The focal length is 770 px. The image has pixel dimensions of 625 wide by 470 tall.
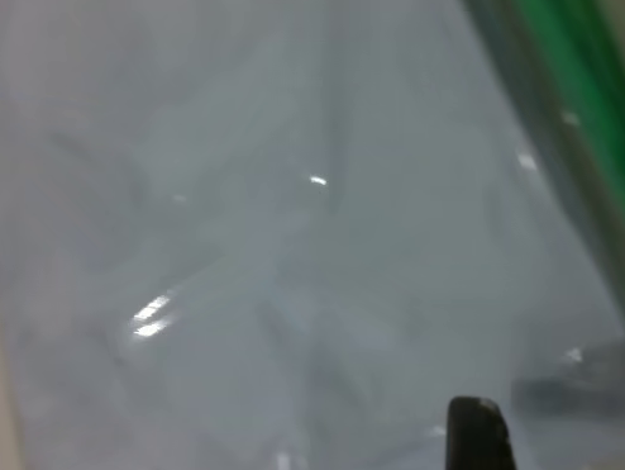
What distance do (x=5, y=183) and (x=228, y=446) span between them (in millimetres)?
135

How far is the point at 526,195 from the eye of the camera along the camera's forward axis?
6.17 inches

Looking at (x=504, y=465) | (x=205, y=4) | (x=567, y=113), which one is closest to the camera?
(x=504, y=465)

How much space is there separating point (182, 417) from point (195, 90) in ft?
0.306

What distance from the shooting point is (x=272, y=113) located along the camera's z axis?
0.657 feet

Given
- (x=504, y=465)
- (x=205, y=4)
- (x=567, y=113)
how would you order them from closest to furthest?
(x=504, y=465)
(x=567, y=113)
(x=205, y=4)

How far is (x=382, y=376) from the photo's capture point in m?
0.179

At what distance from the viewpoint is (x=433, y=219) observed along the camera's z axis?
0.170m

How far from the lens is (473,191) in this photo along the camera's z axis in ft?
0.538

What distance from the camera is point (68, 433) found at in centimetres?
25.8

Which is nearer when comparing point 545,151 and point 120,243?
point 545,151

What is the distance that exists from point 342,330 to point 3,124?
16.3cm

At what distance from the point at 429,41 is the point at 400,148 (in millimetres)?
24

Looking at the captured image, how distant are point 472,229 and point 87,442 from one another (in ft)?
0.503

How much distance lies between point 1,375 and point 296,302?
0.471ft

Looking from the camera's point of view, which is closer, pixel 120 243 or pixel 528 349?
pixel 528 349

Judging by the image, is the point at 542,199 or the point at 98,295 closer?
the point at 542,199

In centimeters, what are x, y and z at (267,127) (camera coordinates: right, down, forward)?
(-1.2, -2.8, 20.1)

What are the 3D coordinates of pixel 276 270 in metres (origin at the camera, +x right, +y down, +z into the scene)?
(-0.009, 0.009, 0.200)

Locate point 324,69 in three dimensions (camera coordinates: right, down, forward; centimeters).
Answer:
(0.3, -4.1, 18.9)

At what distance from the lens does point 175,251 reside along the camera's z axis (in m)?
0.225

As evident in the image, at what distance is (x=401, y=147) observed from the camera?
176 mm

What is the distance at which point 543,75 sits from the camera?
6.12 inches
